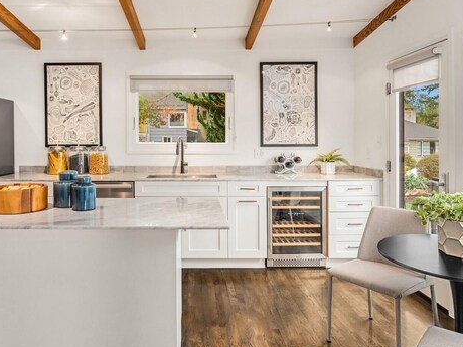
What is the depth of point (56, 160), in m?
3.824
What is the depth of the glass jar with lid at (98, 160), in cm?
381.4
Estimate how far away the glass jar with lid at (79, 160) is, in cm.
381.8
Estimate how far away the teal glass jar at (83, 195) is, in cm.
171.2
